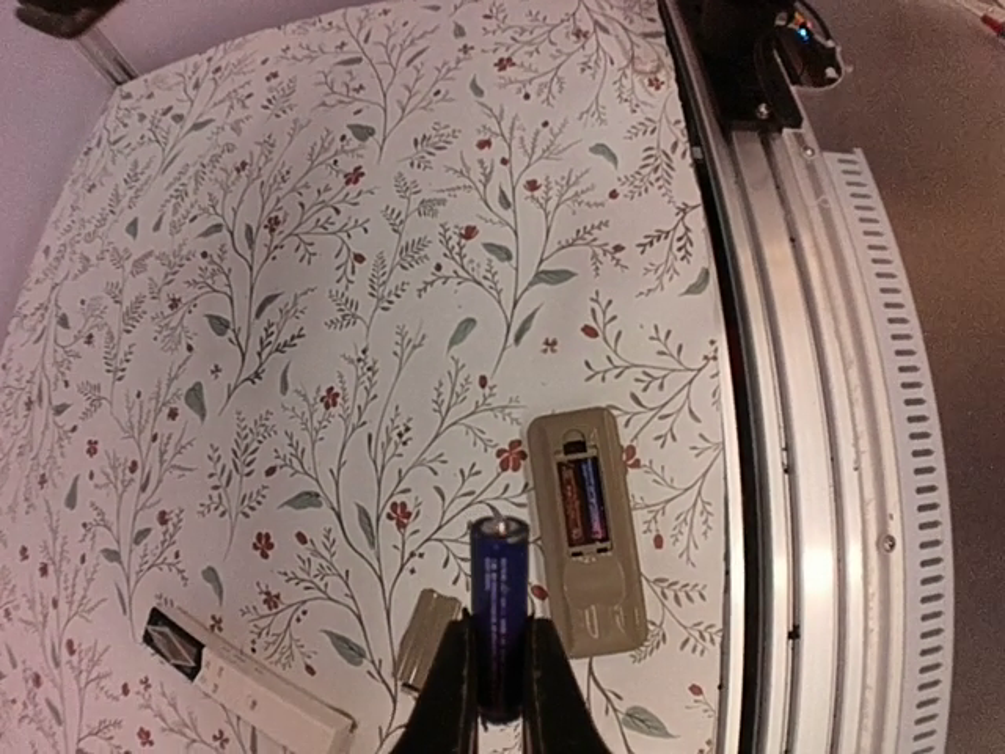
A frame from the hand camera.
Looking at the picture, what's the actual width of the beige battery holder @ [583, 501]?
About 0.048m

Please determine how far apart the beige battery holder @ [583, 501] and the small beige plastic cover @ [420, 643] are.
About 0.120m

